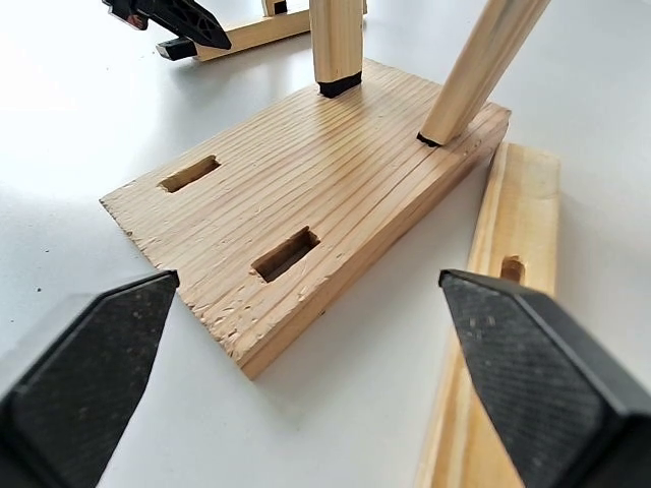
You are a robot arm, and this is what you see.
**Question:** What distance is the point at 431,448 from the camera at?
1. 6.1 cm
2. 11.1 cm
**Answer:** 2

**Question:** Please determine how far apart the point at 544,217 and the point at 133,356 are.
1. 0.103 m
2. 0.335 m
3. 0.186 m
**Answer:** 3

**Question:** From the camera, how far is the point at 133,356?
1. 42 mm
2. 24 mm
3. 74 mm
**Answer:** 3

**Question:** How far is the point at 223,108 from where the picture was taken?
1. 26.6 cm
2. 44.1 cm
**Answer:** 1

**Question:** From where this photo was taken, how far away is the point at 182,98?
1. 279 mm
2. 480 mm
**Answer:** 1

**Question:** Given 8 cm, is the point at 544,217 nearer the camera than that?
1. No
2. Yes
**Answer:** 1

